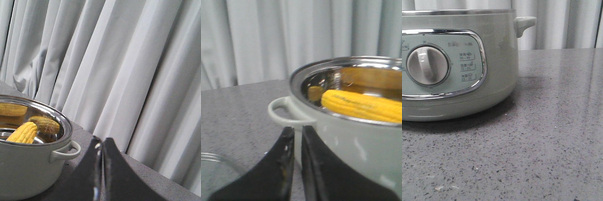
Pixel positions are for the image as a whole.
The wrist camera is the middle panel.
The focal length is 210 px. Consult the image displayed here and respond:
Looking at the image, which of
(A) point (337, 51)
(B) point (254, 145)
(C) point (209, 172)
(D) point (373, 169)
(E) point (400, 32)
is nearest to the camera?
(D) point (373, 169)

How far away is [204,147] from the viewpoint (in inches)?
15.32

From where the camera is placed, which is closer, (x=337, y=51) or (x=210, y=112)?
(x=210, y=112)

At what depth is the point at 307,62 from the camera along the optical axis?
0.682 meters

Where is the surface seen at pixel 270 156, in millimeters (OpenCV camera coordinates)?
(-12, 22, 82)

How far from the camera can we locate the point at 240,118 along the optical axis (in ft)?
1.556

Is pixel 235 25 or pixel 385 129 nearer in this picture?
pixel 385 129

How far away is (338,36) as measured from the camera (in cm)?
69.5

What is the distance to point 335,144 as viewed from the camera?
0.708 ft

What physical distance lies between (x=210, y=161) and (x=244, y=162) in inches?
2.30

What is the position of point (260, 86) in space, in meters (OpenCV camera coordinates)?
(-0.126, -0.042, 0.630)

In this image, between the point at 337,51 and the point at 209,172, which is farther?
the point at 337,51

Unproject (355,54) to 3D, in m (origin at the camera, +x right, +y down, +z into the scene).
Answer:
(0.206, -0.176, 0.784)

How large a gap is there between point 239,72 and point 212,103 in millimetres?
131

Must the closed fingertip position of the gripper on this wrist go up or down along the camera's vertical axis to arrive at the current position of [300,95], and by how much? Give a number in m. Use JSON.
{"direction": "up", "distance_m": 0.035}

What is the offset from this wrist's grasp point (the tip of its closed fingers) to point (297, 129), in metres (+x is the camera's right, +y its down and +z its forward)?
(-0.001, 0.003, 0.108)

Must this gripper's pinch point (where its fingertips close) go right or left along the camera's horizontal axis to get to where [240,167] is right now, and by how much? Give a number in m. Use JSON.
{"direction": "left", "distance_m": 0.095}

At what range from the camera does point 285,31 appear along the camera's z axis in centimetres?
63.3

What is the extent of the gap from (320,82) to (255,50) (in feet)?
1.021

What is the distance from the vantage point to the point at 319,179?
2.61 inches

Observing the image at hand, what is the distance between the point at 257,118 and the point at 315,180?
0.417 m

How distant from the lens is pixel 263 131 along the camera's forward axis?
0.424 metres

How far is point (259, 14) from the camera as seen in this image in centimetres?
55.6

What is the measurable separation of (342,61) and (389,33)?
500 mm

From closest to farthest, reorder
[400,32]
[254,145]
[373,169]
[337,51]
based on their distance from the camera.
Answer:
[373,169]
[254,145]
[337,51]
[400,32]

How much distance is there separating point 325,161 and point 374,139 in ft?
0.433

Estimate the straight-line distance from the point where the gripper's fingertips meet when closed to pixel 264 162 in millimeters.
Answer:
43
